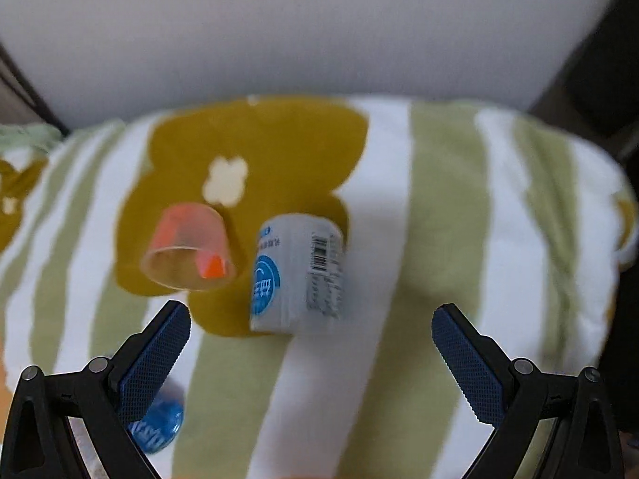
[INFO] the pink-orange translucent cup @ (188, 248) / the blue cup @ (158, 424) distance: 6 inches.
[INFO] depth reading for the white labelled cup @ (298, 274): 6 inches.
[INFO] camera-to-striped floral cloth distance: 8 inches.
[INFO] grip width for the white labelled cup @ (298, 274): 2 inches.
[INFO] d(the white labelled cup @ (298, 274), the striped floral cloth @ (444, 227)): 5 inches.
